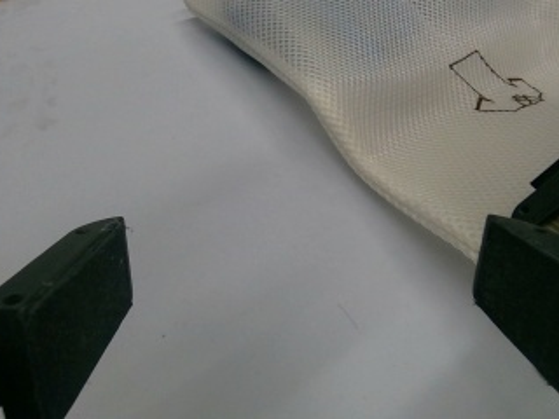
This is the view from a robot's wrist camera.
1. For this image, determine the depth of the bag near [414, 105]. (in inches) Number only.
9.9
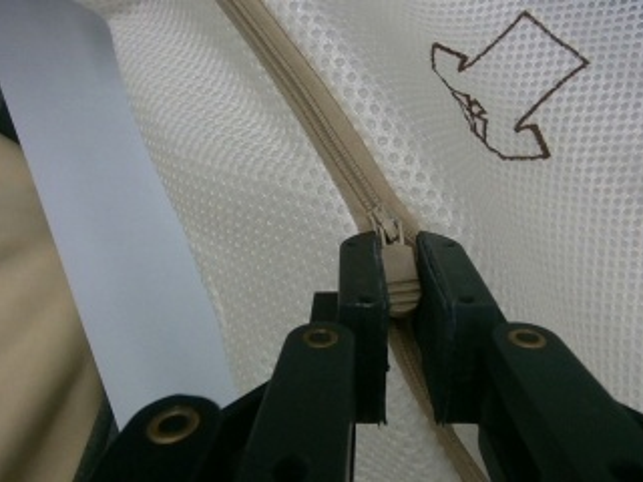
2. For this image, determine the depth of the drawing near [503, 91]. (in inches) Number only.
6.5
